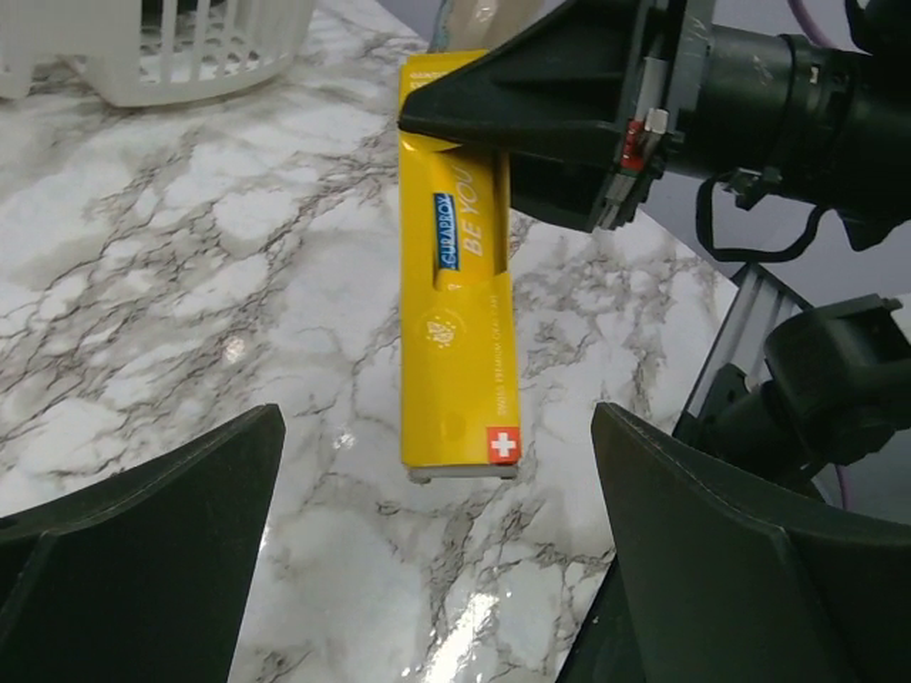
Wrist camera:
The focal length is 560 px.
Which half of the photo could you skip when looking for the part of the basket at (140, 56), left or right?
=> Right
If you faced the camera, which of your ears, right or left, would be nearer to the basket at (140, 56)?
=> Right
